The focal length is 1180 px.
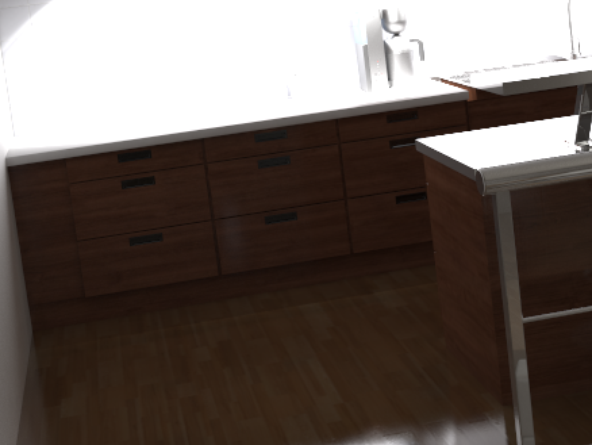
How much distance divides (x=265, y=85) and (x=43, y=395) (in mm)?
1960

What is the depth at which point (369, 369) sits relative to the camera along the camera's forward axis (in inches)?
173

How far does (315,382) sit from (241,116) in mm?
1589

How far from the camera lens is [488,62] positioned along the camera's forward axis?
6.10 meters

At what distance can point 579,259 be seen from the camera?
387 centimetres

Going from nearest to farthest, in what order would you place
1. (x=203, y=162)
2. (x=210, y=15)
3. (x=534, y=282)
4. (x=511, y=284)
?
(x=511, y=284) → (x=534, y=282) → (x=203, y=162) → (x=210, y=15)

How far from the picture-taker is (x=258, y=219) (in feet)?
17.7

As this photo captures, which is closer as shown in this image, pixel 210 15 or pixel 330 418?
pixel 330 418

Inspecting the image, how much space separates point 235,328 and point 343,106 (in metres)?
1.14

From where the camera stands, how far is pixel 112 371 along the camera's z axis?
186 inches

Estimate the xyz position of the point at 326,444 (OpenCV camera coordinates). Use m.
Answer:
(0.09, 0.69, 3.81)

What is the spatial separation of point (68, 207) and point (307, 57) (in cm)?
147

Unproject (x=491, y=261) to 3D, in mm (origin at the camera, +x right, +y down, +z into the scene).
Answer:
(623, 121, 3821)

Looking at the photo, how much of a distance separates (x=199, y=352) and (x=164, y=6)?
6.07 ft

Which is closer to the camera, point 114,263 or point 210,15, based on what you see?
point 114,263

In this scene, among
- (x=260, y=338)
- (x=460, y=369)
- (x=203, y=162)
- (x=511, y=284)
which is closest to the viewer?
(x=511, y=284)

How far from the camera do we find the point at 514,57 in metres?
6.11

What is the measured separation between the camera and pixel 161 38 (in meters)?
5.77

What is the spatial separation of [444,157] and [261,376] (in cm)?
109

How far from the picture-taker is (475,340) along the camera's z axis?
4.11 meters

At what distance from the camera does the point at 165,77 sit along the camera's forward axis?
19.1ft

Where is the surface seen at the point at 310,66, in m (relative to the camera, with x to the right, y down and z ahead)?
(0.07, -0.77, 5.78)

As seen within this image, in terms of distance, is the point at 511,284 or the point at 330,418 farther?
the point at 330,418
